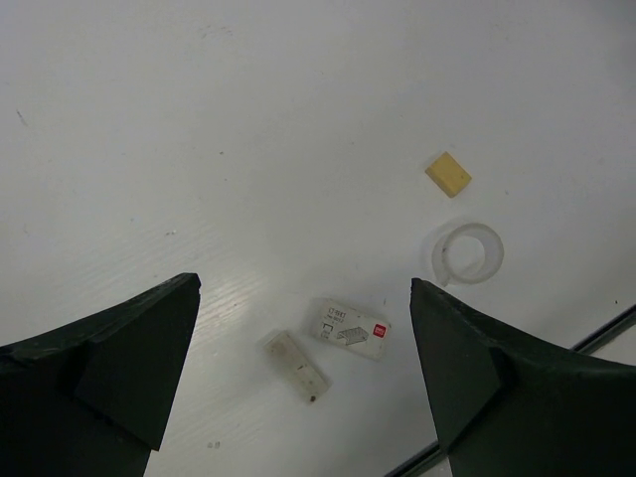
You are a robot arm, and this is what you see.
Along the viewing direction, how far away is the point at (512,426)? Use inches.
2.8 in

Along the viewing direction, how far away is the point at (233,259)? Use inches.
11.9 in

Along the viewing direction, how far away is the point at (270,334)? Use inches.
11.6 in

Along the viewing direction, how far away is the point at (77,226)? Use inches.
11.7 in

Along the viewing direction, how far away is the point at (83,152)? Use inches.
12.1 in

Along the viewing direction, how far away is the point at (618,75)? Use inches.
14.6 in

